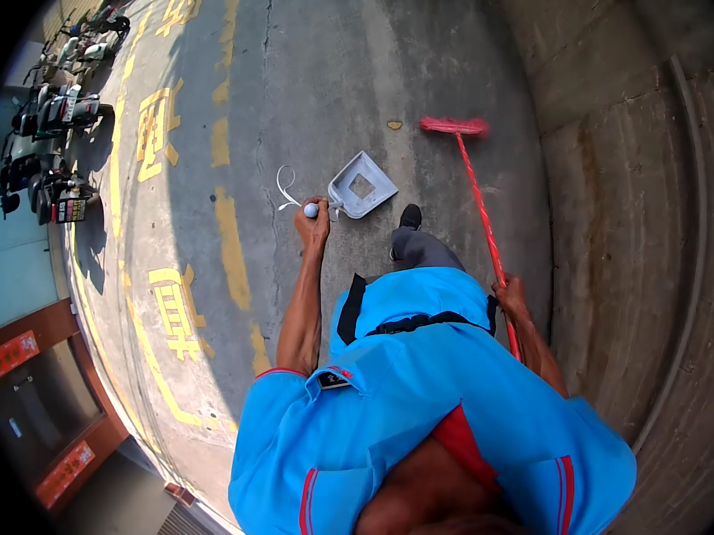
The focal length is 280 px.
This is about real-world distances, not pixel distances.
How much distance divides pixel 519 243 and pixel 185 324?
2.07m

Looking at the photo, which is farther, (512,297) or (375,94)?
(375,94)

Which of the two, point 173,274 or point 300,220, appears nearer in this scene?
point 300,220

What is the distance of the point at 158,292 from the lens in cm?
152.5

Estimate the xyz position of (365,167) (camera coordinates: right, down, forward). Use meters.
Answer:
(0.036, -0.487, 1.277)

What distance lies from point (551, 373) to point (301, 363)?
440mm

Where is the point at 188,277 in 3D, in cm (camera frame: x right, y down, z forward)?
(-105.7, 6.8, 148.3)

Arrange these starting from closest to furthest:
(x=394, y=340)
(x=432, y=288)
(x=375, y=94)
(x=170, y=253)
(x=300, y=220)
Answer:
(x=394, y=340)
(x=432, y=288)
(x=300, y=220)
(x=375, y=94)
(x=170, y=253)

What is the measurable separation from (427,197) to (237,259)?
105.4cm

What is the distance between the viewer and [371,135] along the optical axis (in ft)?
4.15

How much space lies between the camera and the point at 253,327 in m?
1.47

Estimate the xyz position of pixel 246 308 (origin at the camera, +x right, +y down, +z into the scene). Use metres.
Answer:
(-0.627, 0.233, 1.450)

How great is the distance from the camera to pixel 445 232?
1.29 metres

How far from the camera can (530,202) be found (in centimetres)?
118.7

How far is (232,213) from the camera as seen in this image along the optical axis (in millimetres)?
1371

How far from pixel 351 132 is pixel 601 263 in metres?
1.31

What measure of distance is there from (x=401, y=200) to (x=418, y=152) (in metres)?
0.27

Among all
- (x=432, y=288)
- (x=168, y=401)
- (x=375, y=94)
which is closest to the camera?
(x=432, y=288)

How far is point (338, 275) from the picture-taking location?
140.0 centimetres

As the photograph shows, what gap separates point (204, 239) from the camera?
1.41 m

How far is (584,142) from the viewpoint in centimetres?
77.3

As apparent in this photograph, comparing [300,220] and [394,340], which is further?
[300,220]

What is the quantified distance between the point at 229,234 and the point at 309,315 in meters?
1.14
